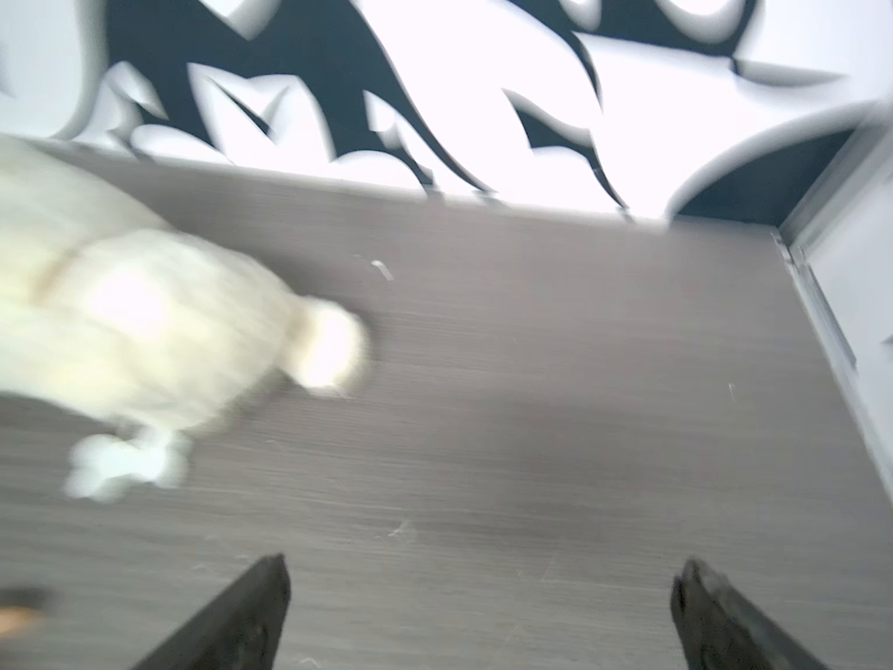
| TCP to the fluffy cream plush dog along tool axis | 10.7 centimeters |
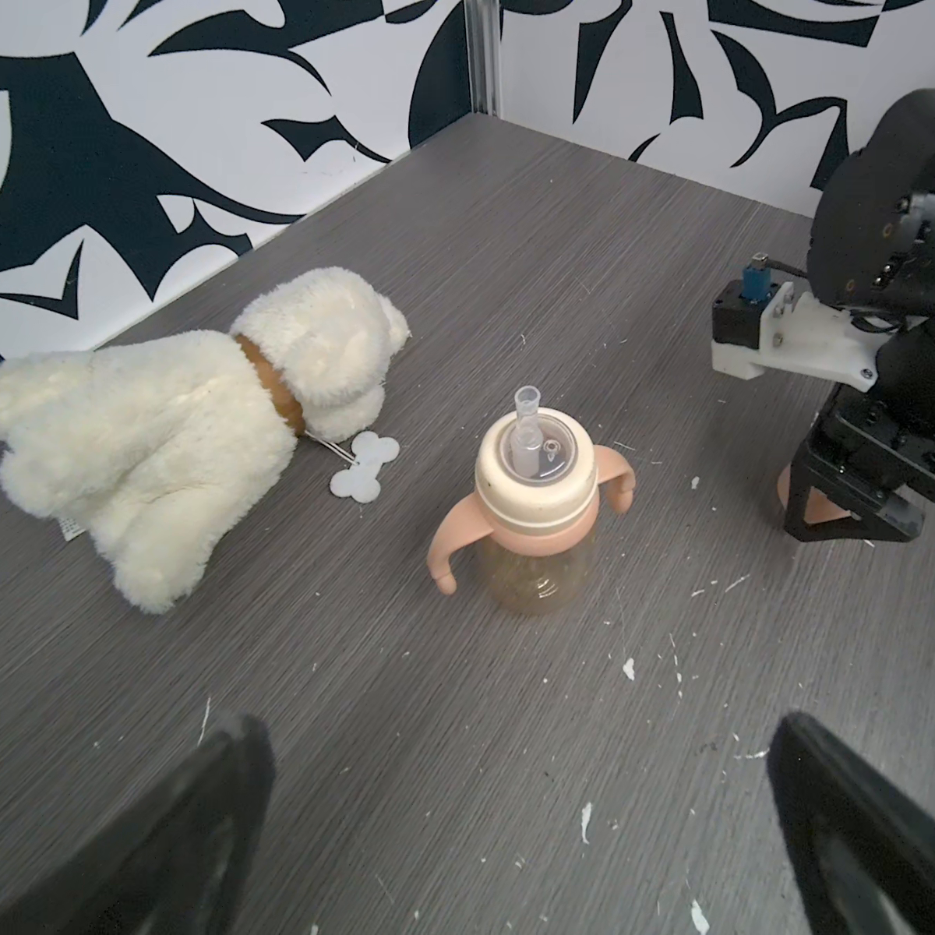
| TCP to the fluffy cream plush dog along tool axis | 19.4 centimeters |
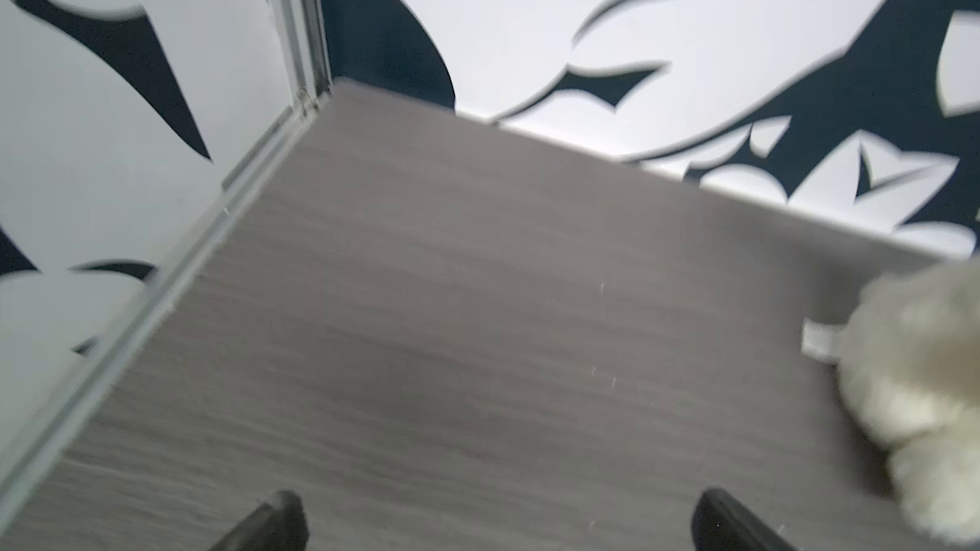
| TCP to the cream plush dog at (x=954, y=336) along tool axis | 13.3 centimeters |
